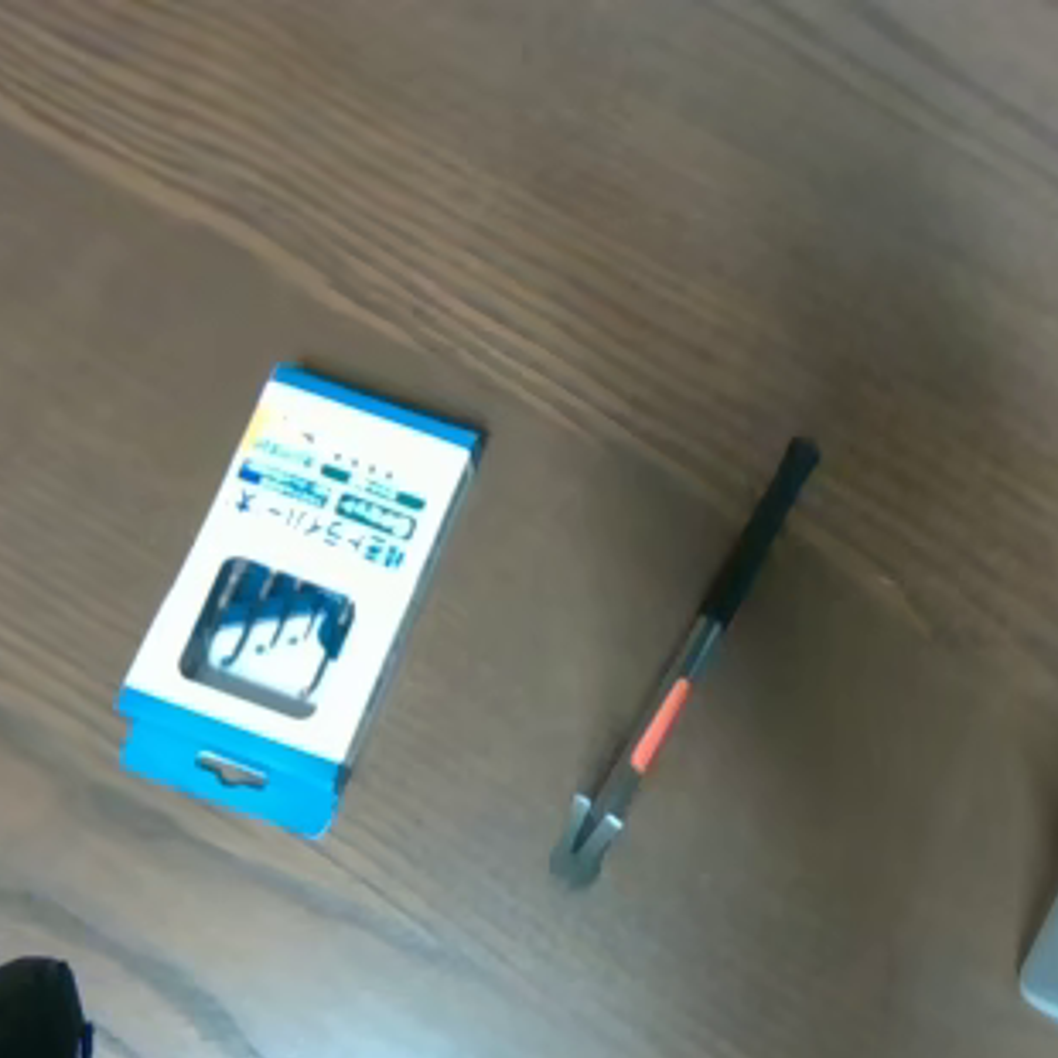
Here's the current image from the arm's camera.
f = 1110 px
> Suppose someone pokes the blue-and-white box at (x=257, y=684) so it slides right in the picture; does it go toward the centre or away from the centre of the frame?
Toward the centre
> From which side should air be blown at the blue-and-white box at (x=257, y=684) to move it away from the photo's middle, right or left?
Right
